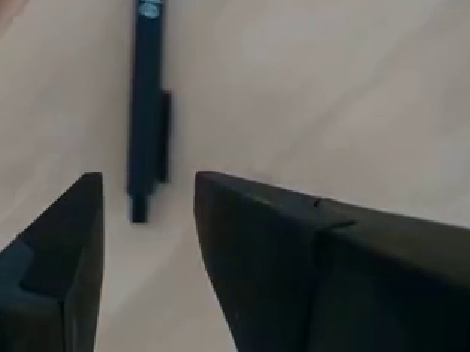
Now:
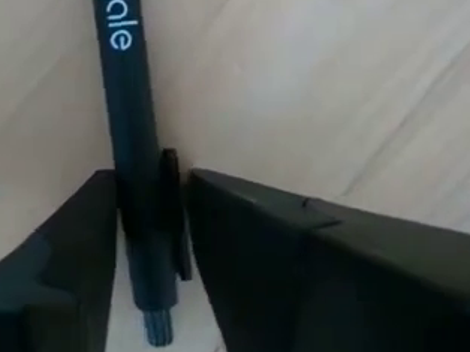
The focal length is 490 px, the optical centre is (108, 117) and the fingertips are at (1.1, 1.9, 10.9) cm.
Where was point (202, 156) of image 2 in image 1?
[195, 104]
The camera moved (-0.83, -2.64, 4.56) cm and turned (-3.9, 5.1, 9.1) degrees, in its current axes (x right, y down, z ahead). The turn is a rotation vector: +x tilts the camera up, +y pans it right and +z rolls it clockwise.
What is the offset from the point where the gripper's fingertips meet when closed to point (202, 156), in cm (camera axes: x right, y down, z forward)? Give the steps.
In image 1: (195, 104)
Lens distortion: small
Without the rotation = (195, 104) rotated by (3.9, -5.1, -9.1) degrees = (145, 61)
Disparity in y = 61 - 156 = -95 px
Pixels from centre = 61 - 117 = -56 px
Depth = (focal length * move down - pixels from centre * move ahead) / disparity = (490 * (-2.64) - (-56) * 4.56) / (-95) = (-1293.6 - (-255.36)) / (-95) = -1038.24 / (-95) = 10.9 cm
Right of the camera = (x - centre x) * depth / focal length = (202 - 108) * 10.9 / 490 = 2.1 cm
Down from the camera = (y - centre y) * depth / focal length = (156 - 117) * 10.9 / 490 = 0.9 cm
Offset = (right, down, depth) - fingertips = (2.1, 0.9, 10.9) - (1.1, 1.9, 10.9) = (1.0, -1.0, 0.0) cm
Between the fingers? yes
